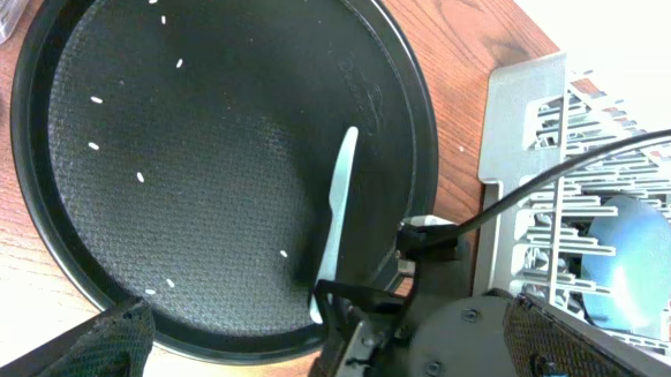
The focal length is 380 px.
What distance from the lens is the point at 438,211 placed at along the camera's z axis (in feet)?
1.443

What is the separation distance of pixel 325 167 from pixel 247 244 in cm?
10.1

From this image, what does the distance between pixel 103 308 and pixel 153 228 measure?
0.194ft

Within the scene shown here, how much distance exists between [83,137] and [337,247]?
21.9 cm

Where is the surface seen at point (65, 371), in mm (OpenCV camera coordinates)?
(-47, 32, 64)

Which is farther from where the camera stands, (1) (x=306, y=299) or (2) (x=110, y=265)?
(1) (x=306, y=299)

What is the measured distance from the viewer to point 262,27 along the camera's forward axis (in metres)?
0.319

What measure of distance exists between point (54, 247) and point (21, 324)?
53 millimetres

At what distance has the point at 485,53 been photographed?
0.510m

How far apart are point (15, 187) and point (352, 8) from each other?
31.6 centimetres

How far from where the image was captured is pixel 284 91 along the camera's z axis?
0.329 metres

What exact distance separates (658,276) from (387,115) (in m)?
0.471

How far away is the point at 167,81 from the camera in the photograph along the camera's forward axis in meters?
0.275

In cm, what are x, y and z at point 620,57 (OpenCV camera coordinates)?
(47.4, -21.9, 62.0)

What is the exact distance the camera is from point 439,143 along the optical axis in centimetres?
44.9

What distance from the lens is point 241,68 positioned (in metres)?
0.308

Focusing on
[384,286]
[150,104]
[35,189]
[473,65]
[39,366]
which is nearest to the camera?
[39,366]

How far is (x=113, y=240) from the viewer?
251 millimetres

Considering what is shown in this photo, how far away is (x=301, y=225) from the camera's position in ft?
1.093

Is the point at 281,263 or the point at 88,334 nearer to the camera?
the point at 88,334

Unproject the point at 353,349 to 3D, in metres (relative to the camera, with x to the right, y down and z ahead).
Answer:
(0.010, 0.095, 0.221)

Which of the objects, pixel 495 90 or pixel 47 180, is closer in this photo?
pixel 47 180

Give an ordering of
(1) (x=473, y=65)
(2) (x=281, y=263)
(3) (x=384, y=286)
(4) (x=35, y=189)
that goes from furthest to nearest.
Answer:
(1) (x=473, y=65) → (3) (x=384, y=286) → (2) (x=281, y=263) → (4) (x=35, y=189)
